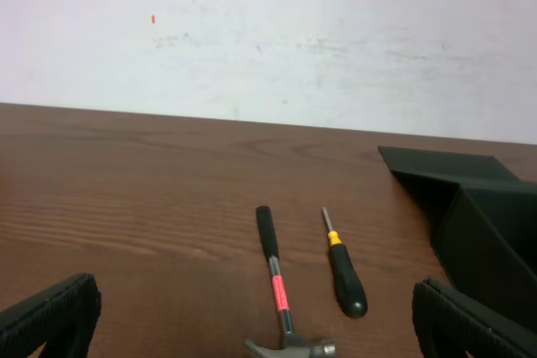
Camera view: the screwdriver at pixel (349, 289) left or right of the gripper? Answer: right
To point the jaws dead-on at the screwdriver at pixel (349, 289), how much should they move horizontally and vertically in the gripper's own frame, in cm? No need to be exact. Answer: right 8 / down 14
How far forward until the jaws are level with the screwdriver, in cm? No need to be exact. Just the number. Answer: 14
